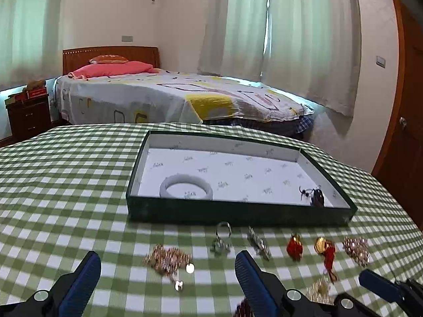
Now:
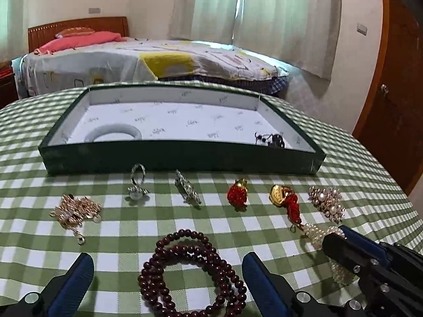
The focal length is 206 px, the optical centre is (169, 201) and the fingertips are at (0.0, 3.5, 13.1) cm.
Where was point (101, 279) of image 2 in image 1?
out of view
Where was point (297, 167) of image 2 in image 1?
[335, 220]
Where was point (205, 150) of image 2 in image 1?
[269, 211]
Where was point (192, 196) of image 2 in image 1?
[263, 250]
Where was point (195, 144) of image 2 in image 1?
[263, 206]
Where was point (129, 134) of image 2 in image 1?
[199, 187]
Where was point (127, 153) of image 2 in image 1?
[211, 211]
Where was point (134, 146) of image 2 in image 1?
[217, 206]
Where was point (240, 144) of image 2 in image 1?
[295, 206]
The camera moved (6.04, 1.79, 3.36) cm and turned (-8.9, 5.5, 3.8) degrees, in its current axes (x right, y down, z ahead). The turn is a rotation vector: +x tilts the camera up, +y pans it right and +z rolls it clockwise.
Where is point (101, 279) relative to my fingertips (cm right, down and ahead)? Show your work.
Same point in image 1: out of view, so can't triangulate
Estimated depth ≈ 12.0 cm
Right of the camera ≈ -4.3 cm
Down from the camera ≈ 5.0 cm
Offset = (right, down, depth) − fingertips = (-4.3, 5.0, 12.0) − (0.0, 3.5, 13.1) = (-4.3, 1.5, -1.1) cm
Between the fingers? maybe
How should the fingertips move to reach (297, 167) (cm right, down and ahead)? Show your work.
Same point in image 1: (335, 220)
Lens distortion: too large to triangulate
Estimated depth ≈ 20.9 cm
Right of the camera ≈ 15.5 cm
Down from the camera ≈ -4.1 cm
Offset = (right, down, depth) − fingertips = (15.5, -4.1, 20.9) − (0.0, 3.5, 13.1) = (15.5, -7.6, 7.8) cm
Between the fingers? no
